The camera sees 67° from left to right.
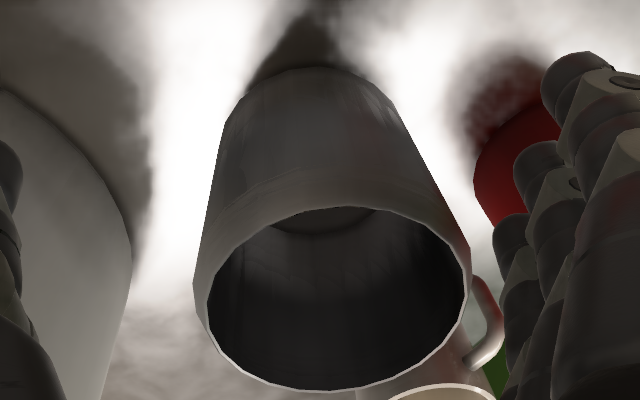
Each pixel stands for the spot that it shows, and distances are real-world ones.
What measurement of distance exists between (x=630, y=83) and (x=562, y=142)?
2.1 cm

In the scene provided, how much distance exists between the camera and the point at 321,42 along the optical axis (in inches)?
10.46

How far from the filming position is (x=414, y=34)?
0.878ft

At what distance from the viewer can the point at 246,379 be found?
0.42m

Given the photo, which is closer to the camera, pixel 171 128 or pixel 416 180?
pixel 416 180

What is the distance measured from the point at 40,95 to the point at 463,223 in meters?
0.28

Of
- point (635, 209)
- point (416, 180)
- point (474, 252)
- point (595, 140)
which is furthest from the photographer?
point (474, 252)

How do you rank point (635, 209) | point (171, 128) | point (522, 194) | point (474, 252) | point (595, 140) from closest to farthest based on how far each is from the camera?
point (635, 209) → point (595, 140) → point (522, 194) → point (171, 128) → point (474, 252)

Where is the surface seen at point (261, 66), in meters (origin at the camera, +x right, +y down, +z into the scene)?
(-0.033, -0.075, 0.270)

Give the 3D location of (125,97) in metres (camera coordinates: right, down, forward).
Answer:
(-0.111, -0.058, 0.274)

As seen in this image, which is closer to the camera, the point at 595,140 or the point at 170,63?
the point at 595,140

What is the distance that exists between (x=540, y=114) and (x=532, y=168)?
15.3 cm

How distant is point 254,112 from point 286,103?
0.02 meters

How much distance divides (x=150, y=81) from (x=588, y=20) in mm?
249

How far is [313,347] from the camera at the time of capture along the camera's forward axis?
254 mm

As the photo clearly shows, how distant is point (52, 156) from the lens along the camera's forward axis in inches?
10.09

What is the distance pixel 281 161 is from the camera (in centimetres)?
19.0

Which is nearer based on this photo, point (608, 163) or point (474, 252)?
point (608, 163)

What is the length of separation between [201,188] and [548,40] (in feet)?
0.74

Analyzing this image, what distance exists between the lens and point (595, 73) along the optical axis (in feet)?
0.42

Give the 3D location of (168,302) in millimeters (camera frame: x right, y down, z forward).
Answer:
(-115, 78, 365)

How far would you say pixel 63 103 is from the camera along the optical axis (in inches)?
10.73

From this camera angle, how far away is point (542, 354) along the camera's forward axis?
3.64 inches
